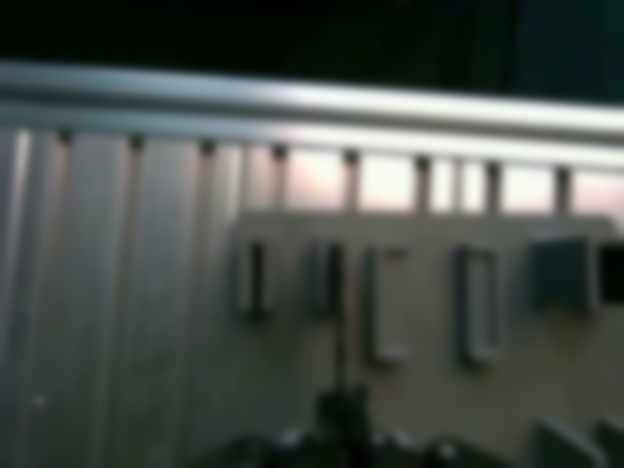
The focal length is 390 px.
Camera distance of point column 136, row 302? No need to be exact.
8 in

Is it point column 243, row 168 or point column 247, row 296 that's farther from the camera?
point column 243, row 168

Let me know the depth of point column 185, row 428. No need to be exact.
8 in

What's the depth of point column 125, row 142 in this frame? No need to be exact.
8 in

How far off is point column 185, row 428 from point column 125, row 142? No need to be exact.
6 in

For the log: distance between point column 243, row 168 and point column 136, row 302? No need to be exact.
4 in

